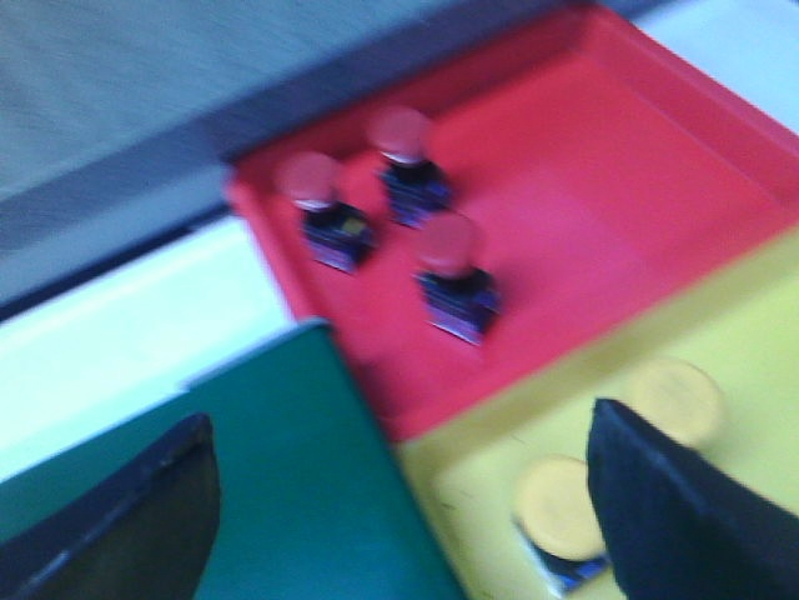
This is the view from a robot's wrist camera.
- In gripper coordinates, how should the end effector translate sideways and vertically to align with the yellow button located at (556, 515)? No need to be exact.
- 6cm right / 10cm down
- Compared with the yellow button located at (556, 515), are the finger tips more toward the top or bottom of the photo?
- top
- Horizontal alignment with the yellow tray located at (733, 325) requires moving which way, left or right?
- right
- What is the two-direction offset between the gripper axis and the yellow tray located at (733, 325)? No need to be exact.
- 19cm right / 8cm down
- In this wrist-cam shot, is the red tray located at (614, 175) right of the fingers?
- yes
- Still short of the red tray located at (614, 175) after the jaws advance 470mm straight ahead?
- no
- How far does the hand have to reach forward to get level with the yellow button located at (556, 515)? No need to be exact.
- about 9cm
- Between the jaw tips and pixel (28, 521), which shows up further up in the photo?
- the jaw tips
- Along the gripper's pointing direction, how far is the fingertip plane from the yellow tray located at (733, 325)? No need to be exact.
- about 23cm
